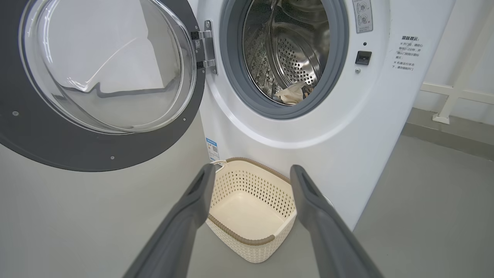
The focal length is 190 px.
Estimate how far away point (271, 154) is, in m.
0.529
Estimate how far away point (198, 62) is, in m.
0.510
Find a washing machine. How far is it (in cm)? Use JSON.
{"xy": [297, 72], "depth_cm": 71.1}
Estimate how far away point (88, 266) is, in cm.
46.2
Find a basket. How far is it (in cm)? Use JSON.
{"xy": [252, 211], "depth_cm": 58.9}
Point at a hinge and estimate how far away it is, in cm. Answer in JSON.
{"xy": [199, 36], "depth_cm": 48.5}
